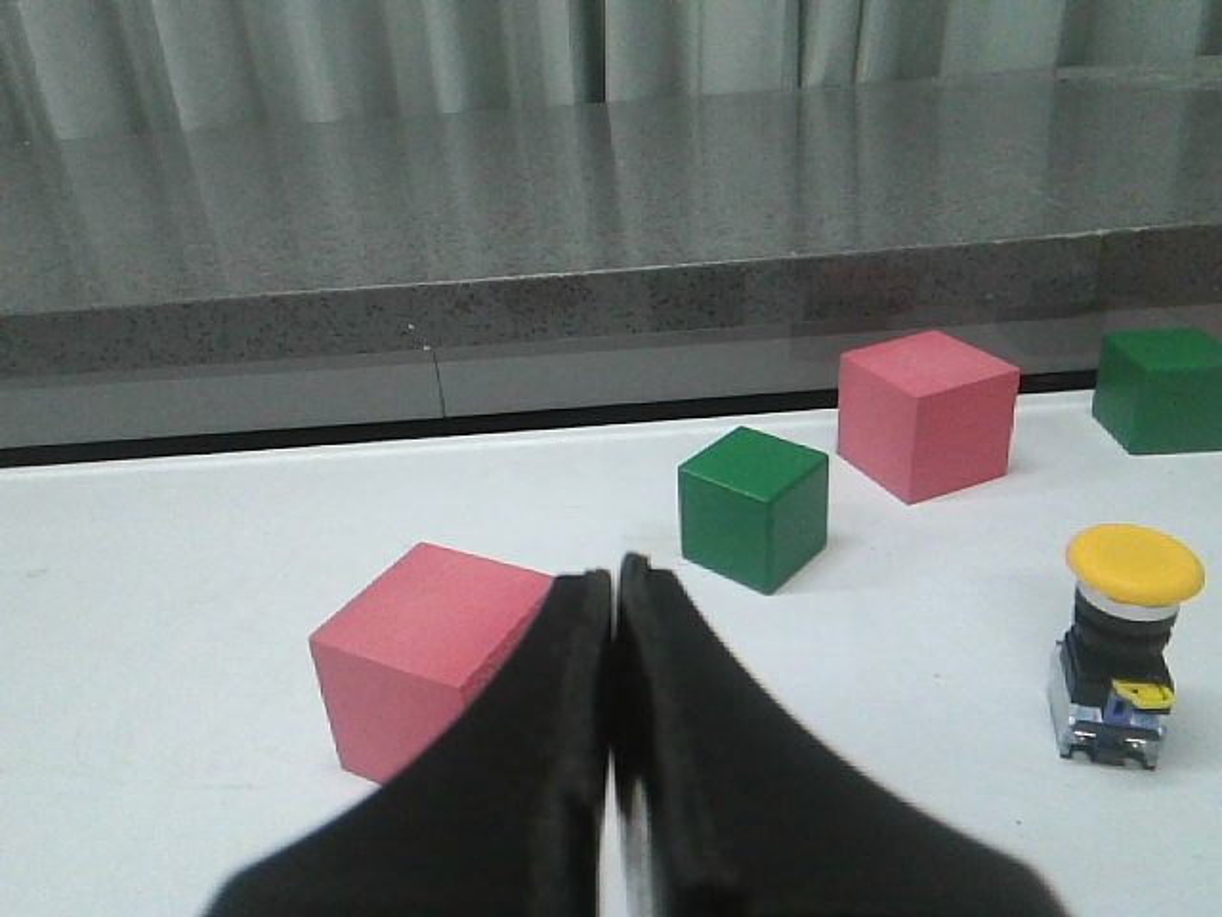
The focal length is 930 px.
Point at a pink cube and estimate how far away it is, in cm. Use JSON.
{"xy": [927, 400], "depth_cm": 42.9}
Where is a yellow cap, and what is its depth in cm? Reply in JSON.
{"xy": [1135, 564], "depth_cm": 28.9}
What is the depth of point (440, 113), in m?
1.082
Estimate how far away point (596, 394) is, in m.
0.551
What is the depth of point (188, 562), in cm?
45.1
